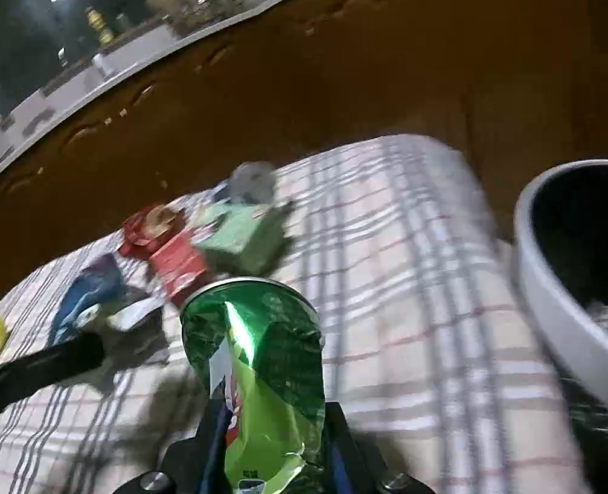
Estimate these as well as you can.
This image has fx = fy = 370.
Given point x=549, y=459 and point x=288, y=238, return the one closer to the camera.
point x=549, y=459
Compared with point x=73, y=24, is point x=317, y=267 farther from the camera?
no
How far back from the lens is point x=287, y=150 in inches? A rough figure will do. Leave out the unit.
62
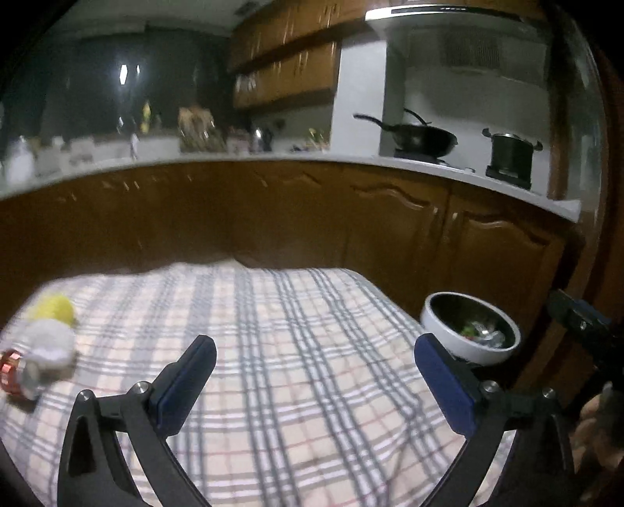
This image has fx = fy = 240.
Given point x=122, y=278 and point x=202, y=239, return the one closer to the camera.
point x=122, y=278
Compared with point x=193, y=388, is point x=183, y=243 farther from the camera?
yes
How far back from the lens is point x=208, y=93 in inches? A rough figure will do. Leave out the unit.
61
